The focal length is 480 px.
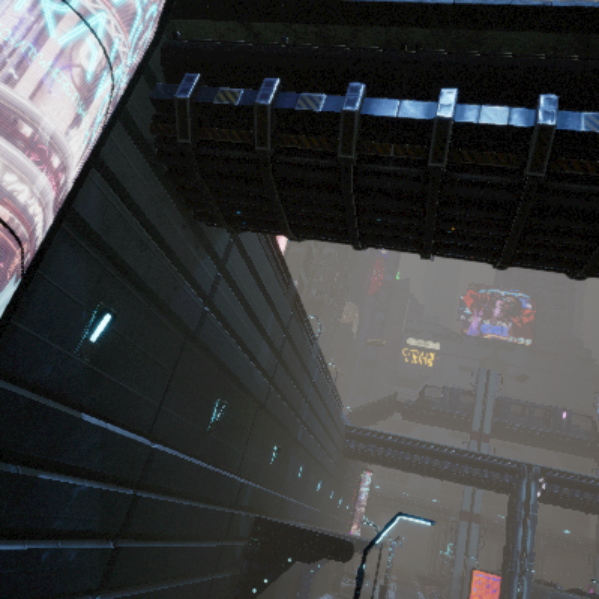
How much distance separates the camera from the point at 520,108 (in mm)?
6618

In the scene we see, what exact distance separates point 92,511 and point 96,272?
13.2ft

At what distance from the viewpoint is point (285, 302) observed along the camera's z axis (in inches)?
651

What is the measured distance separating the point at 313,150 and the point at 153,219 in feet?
10.2

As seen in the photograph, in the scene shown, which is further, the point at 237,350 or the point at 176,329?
the point at 237,350

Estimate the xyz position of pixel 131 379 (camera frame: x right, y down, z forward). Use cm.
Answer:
(-309, 151, 908)

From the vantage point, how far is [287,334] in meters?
17.4

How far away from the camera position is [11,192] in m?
6.24

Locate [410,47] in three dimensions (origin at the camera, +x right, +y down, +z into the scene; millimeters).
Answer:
(1723, -3829, 7496)

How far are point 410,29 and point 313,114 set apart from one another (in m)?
1.87

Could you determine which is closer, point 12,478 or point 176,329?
point 12,478

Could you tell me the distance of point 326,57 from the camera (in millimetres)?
7438

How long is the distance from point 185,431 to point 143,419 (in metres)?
1.94

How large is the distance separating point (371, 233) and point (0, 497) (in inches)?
272

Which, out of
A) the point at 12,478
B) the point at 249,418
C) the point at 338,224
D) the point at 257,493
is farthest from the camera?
the point at 257,493

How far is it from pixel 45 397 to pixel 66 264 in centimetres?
204

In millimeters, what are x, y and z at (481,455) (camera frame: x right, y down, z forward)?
(12782, 10991, 32241)

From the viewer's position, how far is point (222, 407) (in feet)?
42.3

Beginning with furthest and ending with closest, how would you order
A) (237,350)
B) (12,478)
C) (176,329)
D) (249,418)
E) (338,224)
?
(249,418) > (237,350) > (176,329) > (338,224) > (12,478)

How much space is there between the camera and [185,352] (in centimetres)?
1086

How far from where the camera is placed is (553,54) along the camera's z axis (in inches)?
263

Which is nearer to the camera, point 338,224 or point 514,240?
point 514,240

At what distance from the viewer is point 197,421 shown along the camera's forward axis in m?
11.9
